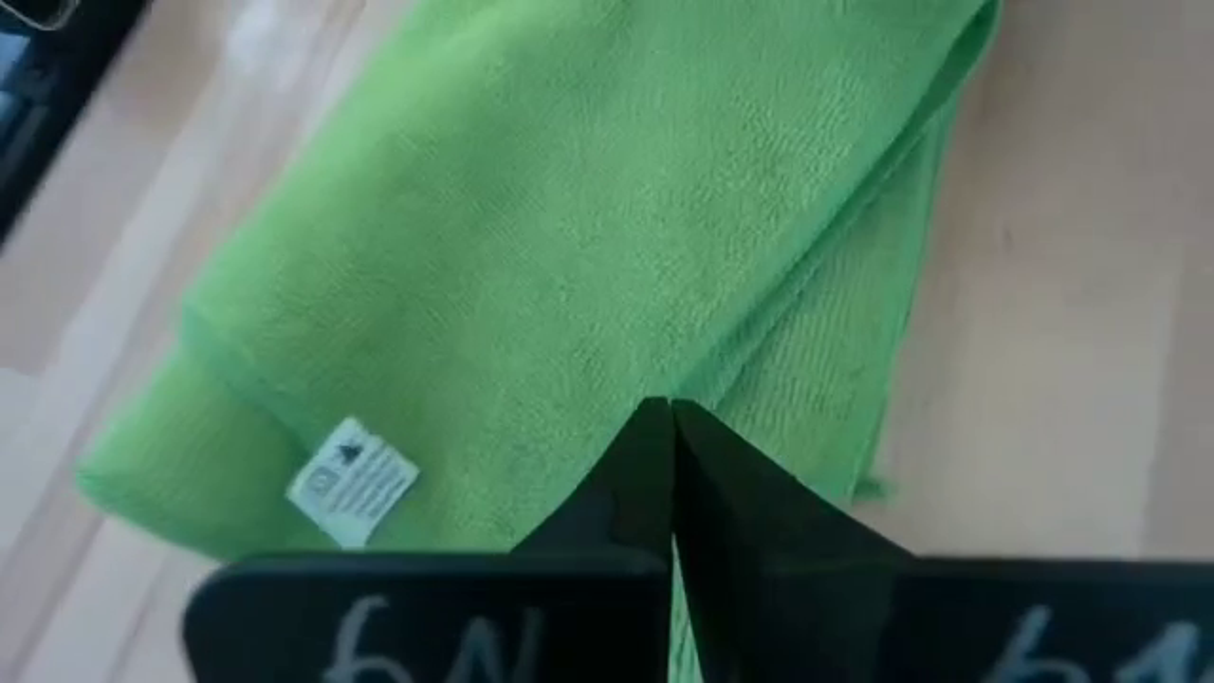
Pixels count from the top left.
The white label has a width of 0.8 inches.
